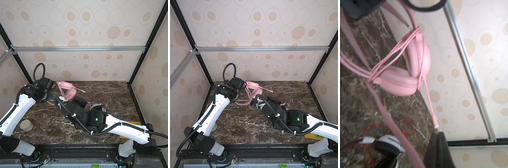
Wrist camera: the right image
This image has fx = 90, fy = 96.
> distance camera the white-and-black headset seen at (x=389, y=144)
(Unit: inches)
approximately 15.2 in
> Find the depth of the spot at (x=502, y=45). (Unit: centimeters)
approximately 44.3 cm
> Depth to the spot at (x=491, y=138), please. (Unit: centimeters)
approximately 62.2 cm
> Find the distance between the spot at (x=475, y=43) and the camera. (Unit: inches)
approximately 19.7 in
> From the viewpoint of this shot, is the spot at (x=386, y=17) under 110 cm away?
yes
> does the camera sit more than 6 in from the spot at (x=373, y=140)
yes
